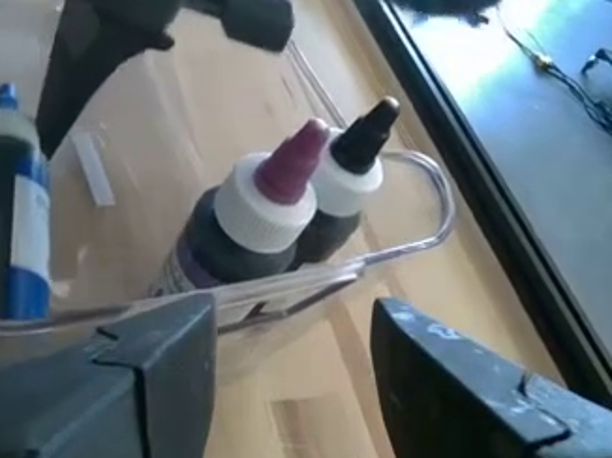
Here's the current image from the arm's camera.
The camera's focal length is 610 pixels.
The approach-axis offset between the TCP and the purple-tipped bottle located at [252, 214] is 0.062 m.
